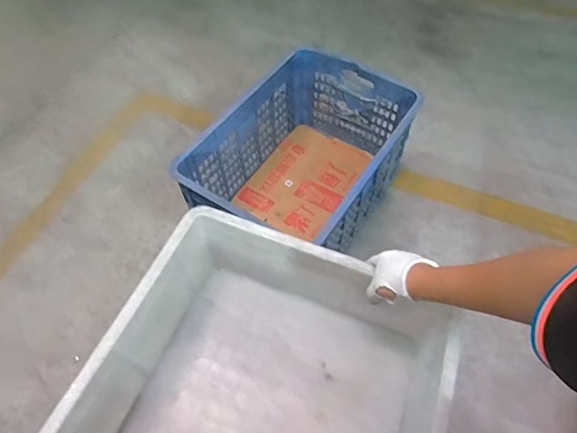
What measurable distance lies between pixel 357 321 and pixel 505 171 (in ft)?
3.487

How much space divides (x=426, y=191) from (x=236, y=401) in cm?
101.3

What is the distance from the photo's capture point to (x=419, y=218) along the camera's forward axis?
132.4cm

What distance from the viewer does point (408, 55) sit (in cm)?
183.8

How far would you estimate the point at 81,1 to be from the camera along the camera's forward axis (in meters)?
1.887

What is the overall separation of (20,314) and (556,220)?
1.654 meters

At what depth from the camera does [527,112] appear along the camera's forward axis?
1638 millimetres

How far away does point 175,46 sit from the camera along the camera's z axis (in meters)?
1.880

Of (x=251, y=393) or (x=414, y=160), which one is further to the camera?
(x=414, y=160)

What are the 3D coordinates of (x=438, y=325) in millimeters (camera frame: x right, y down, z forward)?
(236, 170, 642)

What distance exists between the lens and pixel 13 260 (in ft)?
4.164

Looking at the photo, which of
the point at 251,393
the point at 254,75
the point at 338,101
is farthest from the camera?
the point at 254,75

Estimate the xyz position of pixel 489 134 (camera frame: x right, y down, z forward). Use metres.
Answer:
(0.785, -0.318, 1.600)

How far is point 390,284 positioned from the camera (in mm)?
583

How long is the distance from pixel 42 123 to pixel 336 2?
1.582 m

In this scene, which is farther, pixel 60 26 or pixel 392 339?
pixel 60 26

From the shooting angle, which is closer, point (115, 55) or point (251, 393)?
point (251, 393)

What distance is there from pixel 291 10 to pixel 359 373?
186.5 centimetres

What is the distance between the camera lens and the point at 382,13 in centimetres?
205.5

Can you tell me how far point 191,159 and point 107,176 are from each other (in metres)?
0.525

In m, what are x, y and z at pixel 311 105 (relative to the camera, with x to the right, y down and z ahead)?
(0.084, -0.405, 1.492)

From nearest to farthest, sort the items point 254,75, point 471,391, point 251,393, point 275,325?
point 251,393, point 275,325, point 471,391, point 254,75

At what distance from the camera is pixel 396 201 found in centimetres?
134.6
